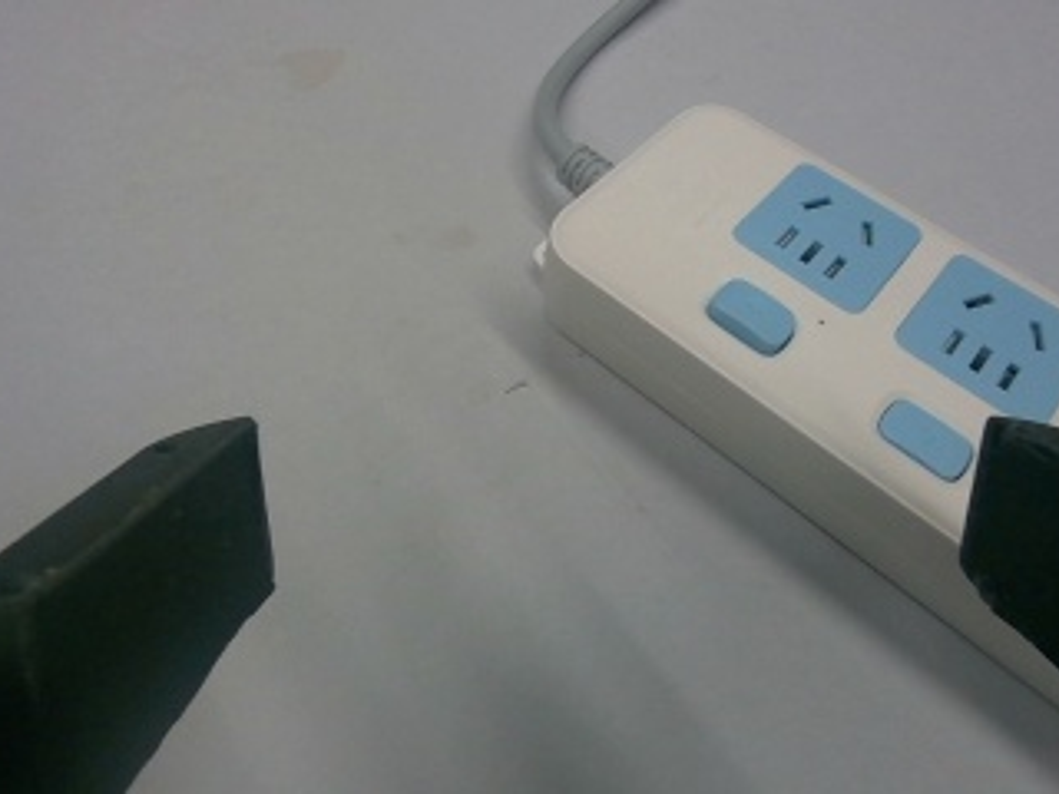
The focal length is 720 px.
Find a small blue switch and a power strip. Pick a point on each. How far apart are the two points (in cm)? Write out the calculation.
Small blue switch: pixel (749, 312), depth ~ 15.3 cm
Power strip: pixel (828, 335), depth ~ 15.4 cm
Offset across the image ~ 1.8 cm
Depth offset = 15.4 - 15.3 = 0.1 cm
Straight-line distance = sqrt(offset across the image**2 + depth offset**2) = sqrt(1.8**2 + 0.1**2) = 1.8 cm
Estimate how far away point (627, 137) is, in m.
0.224
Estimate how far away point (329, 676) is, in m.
0.144
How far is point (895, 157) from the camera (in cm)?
22.5
